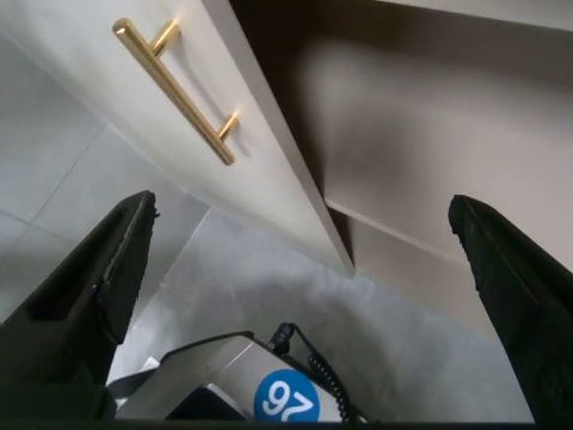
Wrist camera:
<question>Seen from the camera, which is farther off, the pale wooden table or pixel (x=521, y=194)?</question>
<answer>not in the image</answer>
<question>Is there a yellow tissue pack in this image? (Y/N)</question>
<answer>N</answer>
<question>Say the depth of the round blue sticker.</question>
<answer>22.2 inches</answer>
